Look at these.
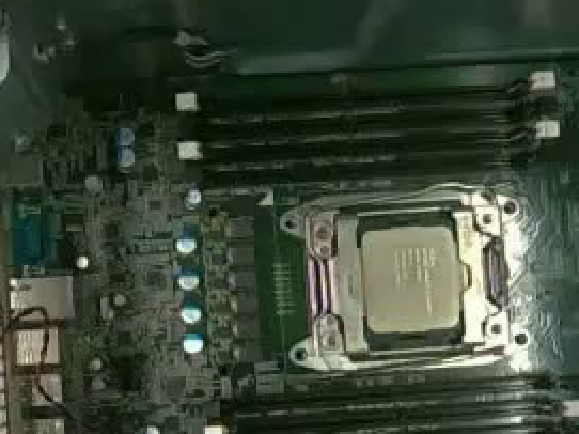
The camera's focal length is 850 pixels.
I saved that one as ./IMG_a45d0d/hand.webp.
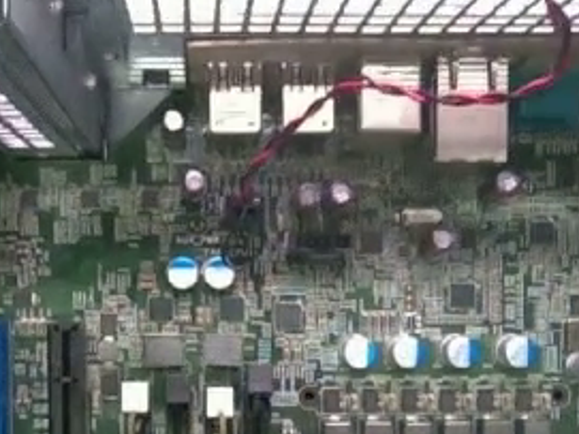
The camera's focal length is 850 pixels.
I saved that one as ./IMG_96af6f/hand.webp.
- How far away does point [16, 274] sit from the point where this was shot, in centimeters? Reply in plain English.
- Point [16, 274] sits about 21.7 cm away.
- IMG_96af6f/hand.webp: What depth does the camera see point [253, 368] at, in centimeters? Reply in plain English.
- The camera is 20.5 cm from point [253, 368].
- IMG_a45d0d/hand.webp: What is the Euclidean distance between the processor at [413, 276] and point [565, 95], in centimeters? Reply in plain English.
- About 10.6 cm.
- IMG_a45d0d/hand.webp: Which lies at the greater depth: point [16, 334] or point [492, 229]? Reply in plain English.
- I'd go with point [492, 229].
